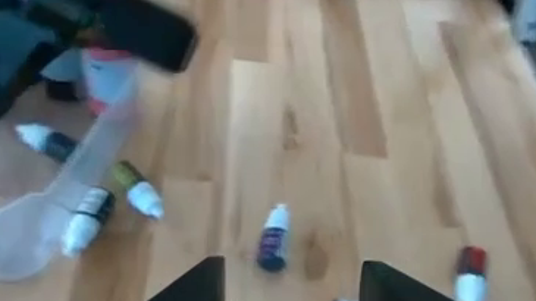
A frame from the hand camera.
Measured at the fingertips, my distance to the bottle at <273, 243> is 0.21 metres.
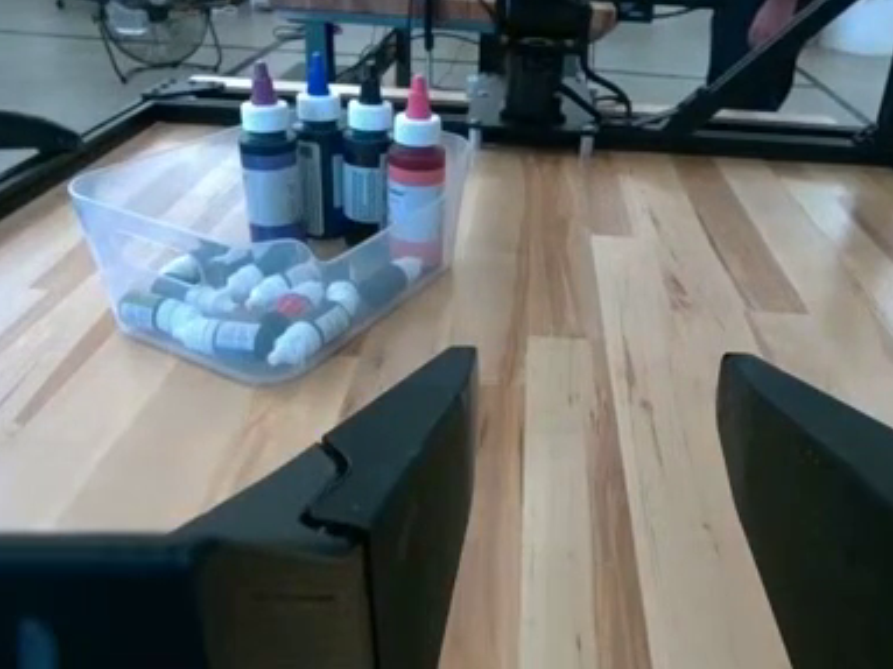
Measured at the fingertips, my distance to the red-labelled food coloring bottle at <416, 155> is 0.37 metres.
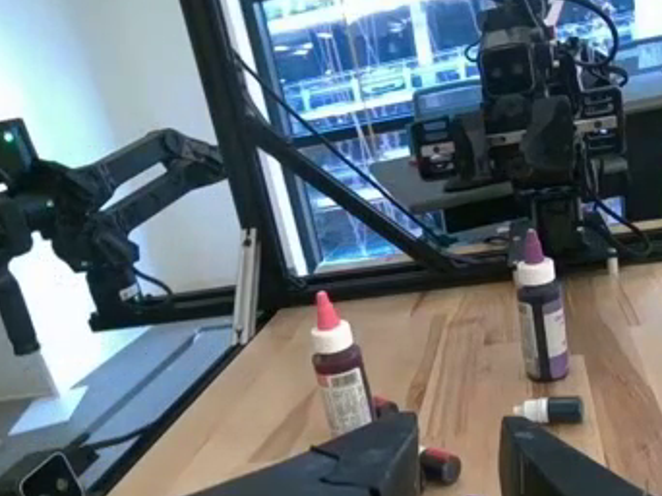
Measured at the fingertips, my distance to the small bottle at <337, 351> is 0.32 metres.
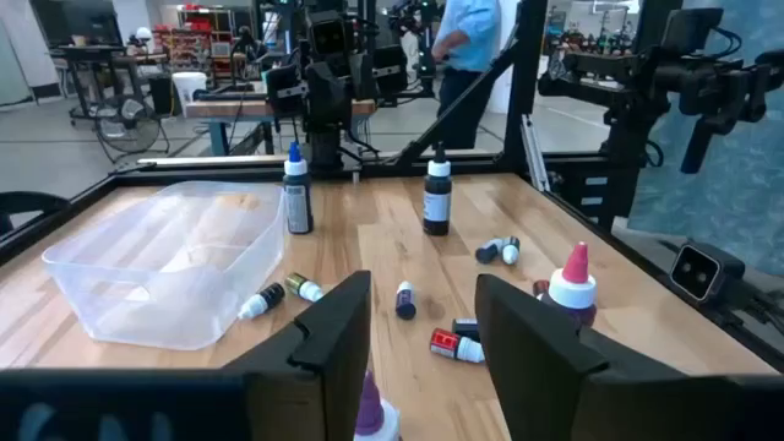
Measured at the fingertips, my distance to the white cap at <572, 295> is 0.19 metres.
